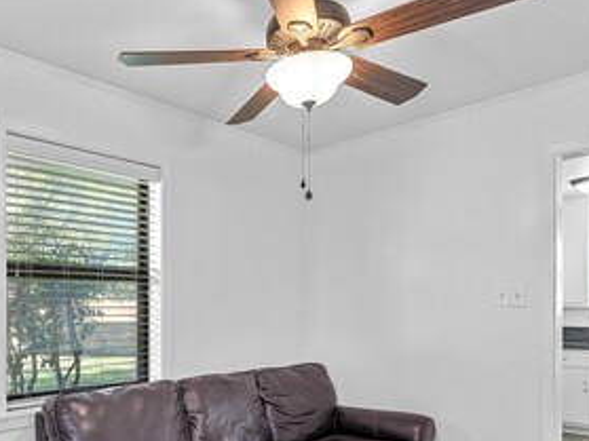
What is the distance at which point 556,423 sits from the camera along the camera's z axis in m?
3.10

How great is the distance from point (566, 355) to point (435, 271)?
3179 millimetres

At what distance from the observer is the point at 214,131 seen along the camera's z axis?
3.53 meters

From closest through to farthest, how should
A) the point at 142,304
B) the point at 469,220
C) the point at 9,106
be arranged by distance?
the point at 9,106 < the point at 142,304 < the point at 469,220

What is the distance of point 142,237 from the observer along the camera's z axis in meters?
3.00

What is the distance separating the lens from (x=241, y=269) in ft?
11.8

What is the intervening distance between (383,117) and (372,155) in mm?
368

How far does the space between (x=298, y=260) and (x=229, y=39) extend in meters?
2.05

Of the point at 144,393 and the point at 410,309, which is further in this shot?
the point at 410,309

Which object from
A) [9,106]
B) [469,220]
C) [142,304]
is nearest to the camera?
[9,106]

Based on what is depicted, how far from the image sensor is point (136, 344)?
9.45 feet

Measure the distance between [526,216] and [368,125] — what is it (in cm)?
111

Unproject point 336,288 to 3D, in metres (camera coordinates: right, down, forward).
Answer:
(0.27, 0.53, 4.01)

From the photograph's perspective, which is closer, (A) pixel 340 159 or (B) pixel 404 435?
(B) pixel 404 435

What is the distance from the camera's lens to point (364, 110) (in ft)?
11.6

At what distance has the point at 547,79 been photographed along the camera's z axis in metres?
3.30

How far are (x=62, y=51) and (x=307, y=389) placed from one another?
2.35 meters

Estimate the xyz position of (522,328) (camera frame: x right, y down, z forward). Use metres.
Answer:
(1.22, 0.64, 3.24)

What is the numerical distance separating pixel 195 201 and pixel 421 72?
1401 mm

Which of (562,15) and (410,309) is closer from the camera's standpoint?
(562,15)

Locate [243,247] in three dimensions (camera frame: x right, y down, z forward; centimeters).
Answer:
(-38, 21, 365)

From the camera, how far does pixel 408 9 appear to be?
1.74 m

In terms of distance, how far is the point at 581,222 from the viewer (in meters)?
6.39
